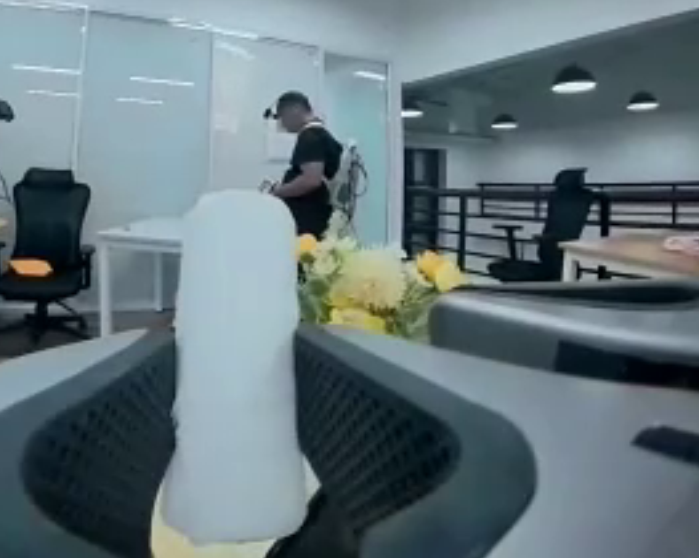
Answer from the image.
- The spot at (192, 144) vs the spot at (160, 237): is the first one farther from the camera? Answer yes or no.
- yes
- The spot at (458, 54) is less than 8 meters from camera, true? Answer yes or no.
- yes
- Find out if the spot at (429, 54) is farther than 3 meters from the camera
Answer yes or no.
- yes
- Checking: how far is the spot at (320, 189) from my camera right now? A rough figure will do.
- Close to 2.3 meters.
